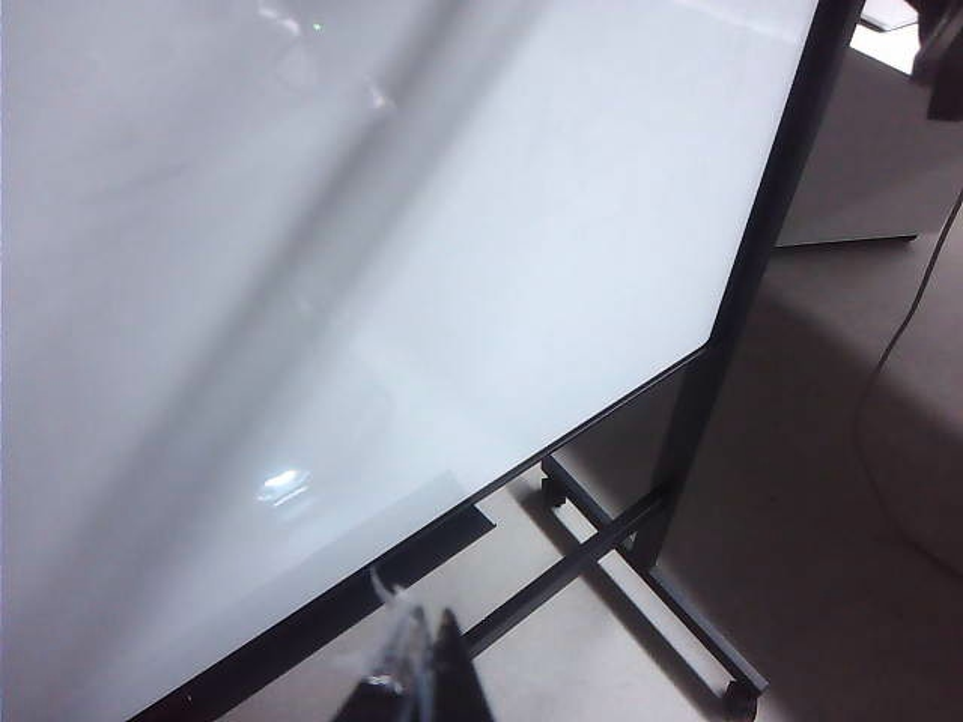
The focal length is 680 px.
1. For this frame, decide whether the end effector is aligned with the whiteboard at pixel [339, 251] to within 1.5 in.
no
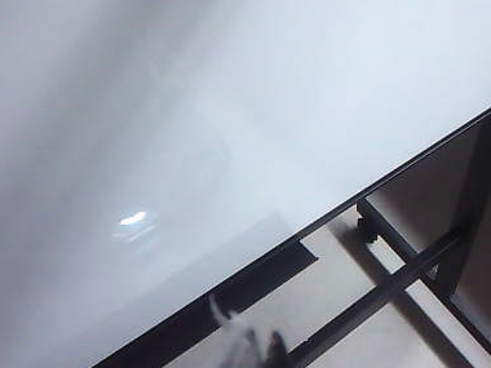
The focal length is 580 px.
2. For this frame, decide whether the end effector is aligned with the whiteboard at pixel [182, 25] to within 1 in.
no
